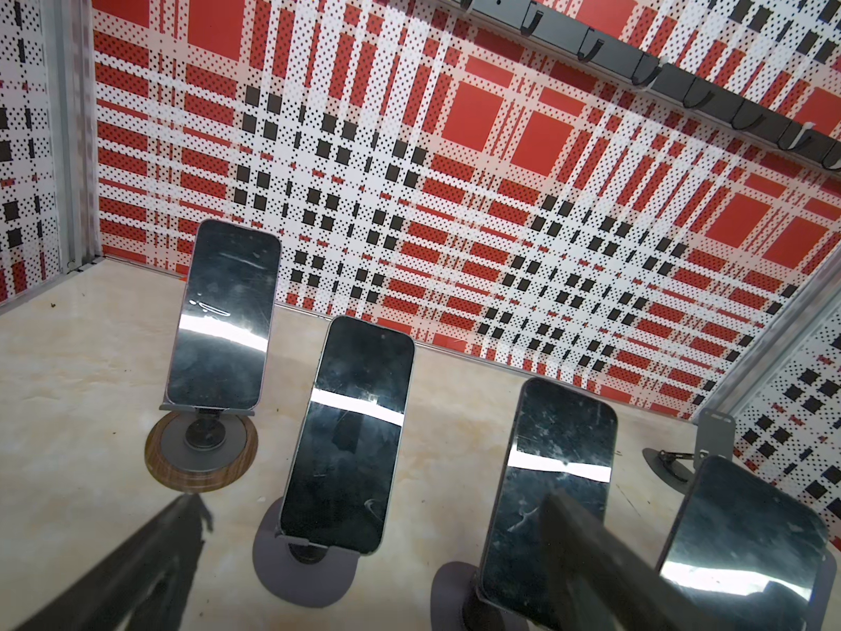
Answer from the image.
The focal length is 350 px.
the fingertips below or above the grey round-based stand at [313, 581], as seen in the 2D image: above
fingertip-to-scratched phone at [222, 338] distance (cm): 24
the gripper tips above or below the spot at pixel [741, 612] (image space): above
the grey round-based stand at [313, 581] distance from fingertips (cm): 22
